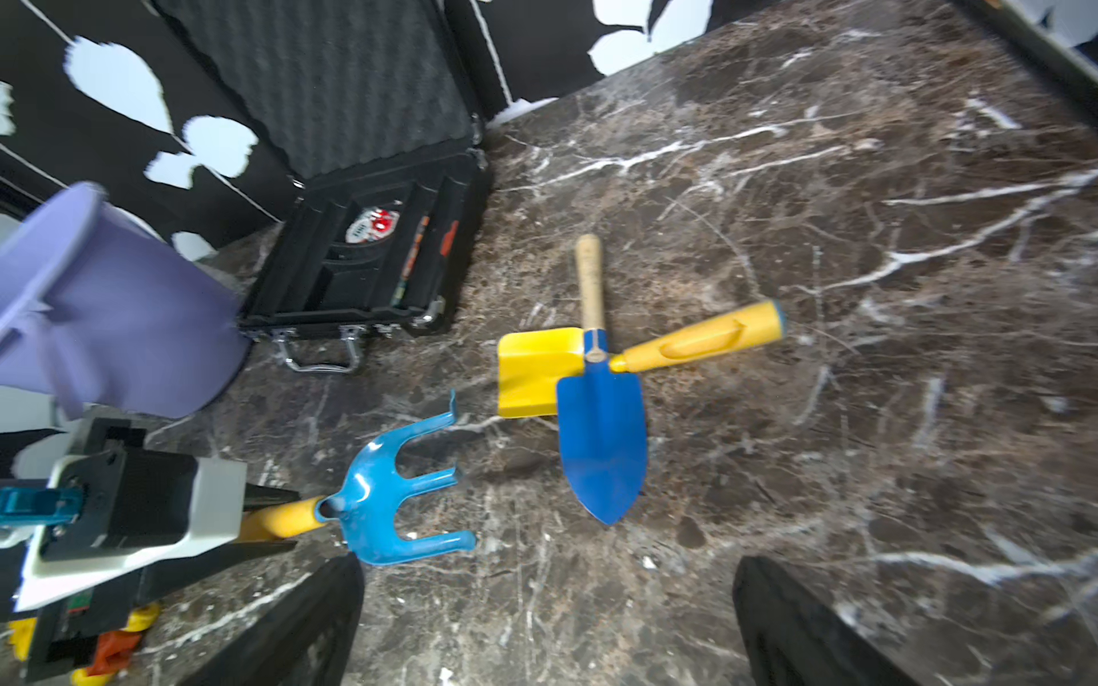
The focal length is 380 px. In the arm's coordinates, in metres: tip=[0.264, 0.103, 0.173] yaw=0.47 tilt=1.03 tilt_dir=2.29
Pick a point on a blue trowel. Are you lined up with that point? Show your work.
Blue trowel: at (600, 441)
Spot straight below the gripper: (652, 581)
Gap right in the picture ≈ -0.022 m
Gap up in the picture ≈ 0.078 m
Picture right, in the arm's axes = (cos(yaw), sin(yaw)) = (cos(0.47), sin(0.47)) = (0.892, 0.453)
Picture up, in the arm's axes = (-sin(yaw), cos(yaw)) = (-0.453, 0.892)
Move = gap right × picture right + gap up × picture up = -0.022 × (0.892, 0.453) + 0.078 × (-0.453, 0.892) = (-0.055, 0.060) m
New position = tip + move = (0.264, 0.103) + (-0.055, 0.060) = (0.209, 0.163) m
Length of the move = √((-0.055)² + 0.060²) = 0.081 m
Lined up (within 0.02 m)? 0.081 ≥ 0.02, so no
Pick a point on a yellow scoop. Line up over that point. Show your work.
Yellow scoop: at (536, 368)
Spot straight below the gripper: (652, 581)
Gap right in the picture ≈ -0.068 m
Gap up in the picture ≈ 0.135 m
Picture right, in the arm's axes = (cos(yaw), sin(yaw)) = (cos(0.47), sin(0.47)) = (0.892, 0.453)
Picture up, in the arm's axes = (-sin(yaw), cos(yaw)) = (-0.453, 0.892)
Move = gap right × picture right + gap up × picture up = -0.068 × (0.892, 0.453) + 0.135 × (-0.453, 0.892) = (-0.122, 0.090) m
New position = tip + move = (0.264, 0.103) + (-0.122, 0.090) = (0.142, 0.193) m
Length of the move = √((-0.122)² + 0.090²) = 0.152 m
Lined up to begin with (within 0.02 m)? 0.152 ≥ 0.02, so no
